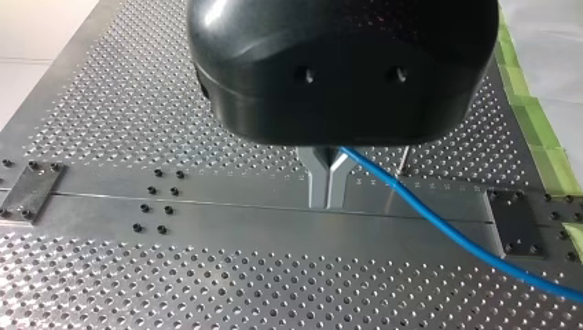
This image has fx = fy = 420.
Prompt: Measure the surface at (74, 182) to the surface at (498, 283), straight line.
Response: 54.8 centimeters.

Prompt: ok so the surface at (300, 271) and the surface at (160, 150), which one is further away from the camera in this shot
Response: The surface at (160, 150).

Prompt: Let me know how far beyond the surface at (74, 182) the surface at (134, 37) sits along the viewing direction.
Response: 23.1 centimeters.

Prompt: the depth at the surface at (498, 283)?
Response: 48.0 centimeters.

